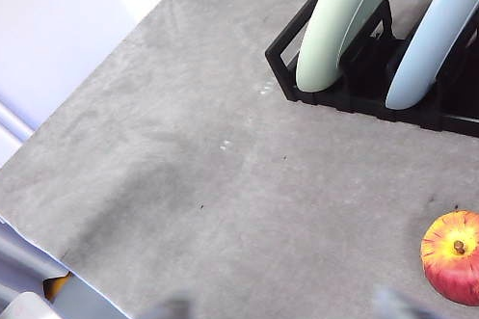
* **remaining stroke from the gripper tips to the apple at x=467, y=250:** 18.3 centimetres
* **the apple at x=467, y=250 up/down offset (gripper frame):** 7.2 centimetres down
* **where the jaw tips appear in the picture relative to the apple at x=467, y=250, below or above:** below
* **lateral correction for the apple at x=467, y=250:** right
